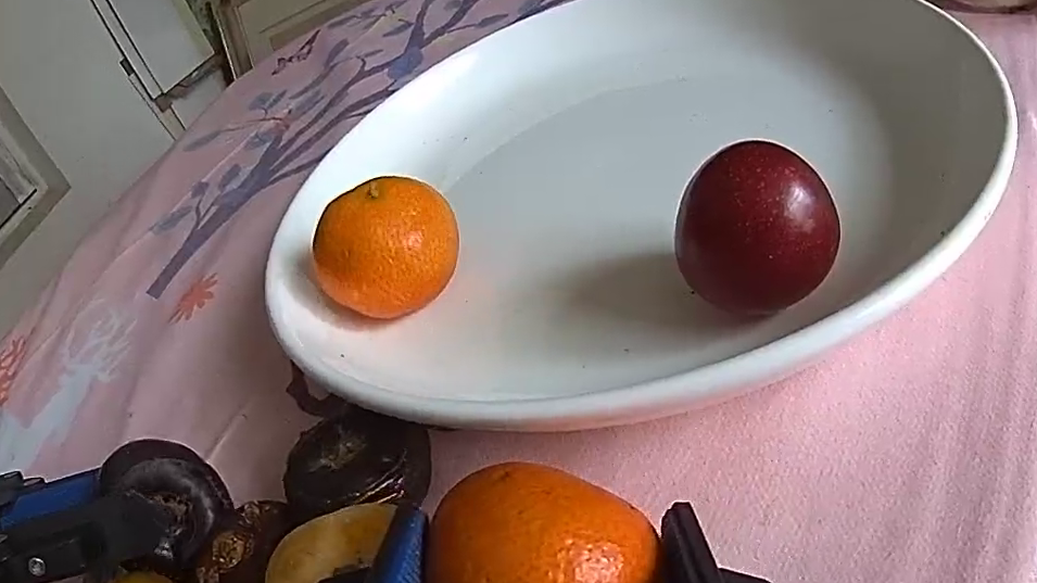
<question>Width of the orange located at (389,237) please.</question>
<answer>I'd estimate 4.6 centimeters.</answer>
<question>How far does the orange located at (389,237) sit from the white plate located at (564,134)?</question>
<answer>Somewhere around 10.7 centimeters.</answer>
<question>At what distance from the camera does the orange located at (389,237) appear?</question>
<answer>19.2 centimeters or so.</answer>
